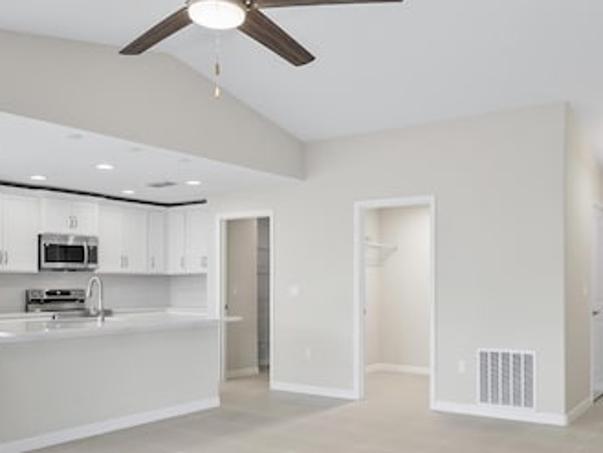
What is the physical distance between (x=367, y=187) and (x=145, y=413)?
124 inches

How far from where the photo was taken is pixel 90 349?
4980mm

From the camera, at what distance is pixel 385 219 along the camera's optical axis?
8657 millimetres

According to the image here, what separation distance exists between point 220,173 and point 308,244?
49.6 inches

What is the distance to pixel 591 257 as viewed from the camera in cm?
615

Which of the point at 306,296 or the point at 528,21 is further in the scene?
the point at 306,296

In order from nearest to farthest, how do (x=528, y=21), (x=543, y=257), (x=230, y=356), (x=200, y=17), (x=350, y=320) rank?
(x=200, y=17) → (x=528, y=21) → (x=543, y=257) → (x=350, y=320) → (x=230, y=356)

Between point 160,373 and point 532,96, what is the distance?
4101mm

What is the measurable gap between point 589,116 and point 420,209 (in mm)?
3126

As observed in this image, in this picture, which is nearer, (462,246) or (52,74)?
(52,74)

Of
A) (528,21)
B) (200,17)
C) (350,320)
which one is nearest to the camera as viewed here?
(200,17)

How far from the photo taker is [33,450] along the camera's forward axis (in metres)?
4.45

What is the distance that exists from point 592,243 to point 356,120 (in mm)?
2768

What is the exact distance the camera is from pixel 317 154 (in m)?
6.95

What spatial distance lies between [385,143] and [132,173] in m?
2.64

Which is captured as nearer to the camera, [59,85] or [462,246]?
[59,85]

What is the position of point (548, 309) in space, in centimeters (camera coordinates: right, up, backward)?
(216, -72, -520)

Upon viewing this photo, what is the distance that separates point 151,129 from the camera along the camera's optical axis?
5.26 meters

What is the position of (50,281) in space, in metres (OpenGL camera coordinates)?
(-3.12, -0.70, -7.70)

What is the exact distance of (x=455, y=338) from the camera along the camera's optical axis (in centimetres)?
571

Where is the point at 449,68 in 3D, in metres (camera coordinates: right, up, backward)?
(1.23, 1.28, -5.13)

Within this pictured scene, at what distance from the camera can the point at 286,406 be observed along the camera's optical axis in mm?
6008

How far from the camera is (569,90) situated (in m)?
5.13
